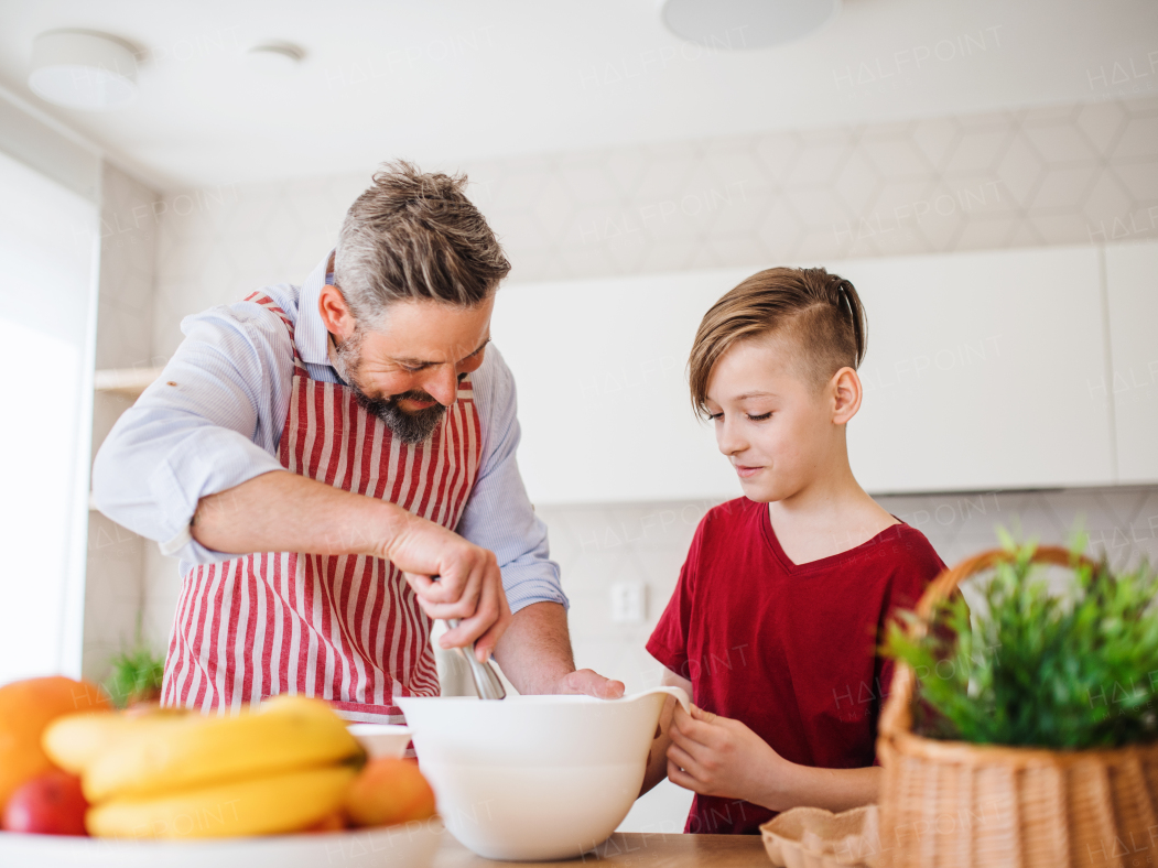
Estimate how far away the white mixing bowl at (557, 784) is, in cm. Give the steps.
Opposite edges: (400, 708), (684, 695)
Physical size ≈ 20.9 cm
Apparent size = √((684 − 400)² + (708 − 695)²) = 284 px
Focal length ≈ 980 px
Distance = focal length × physical size / apparent size = 980 × 20.9 / 284 = 72.1 cm
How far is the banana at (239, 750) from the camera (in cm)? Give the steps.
Opposite edges: (84, 768), (346, 723)
Physical size ≈ 13.4 cm
Apparent size = √((346 − 84)² + (768 − 723)²) = 266 px
Distance = focal length × physical size / apparent size = 980 × 13.4 / 266 = 49.4 cm
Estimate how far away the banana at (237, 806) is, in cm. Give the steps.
Opposite edges: (88, 833), (347, 792)
Physical size ≈ 13.2 cm
Apparent size = √((347 − 88)² + (833 − 792)²) = 262 px
Distance = focal length × physical size / apparent size = 980 × 13.2 / 262 = 49.4 cm
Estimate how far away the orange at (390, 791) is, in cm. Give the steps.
Opposite edges: (344, 799), (435, 799)
Physical size ≈ 4.9 cm
Apparent size = 435 − 344 = 91 px
Distance = focal length × physical size / apparent size = 980 × 4.9 / 91 = 52.8 cm
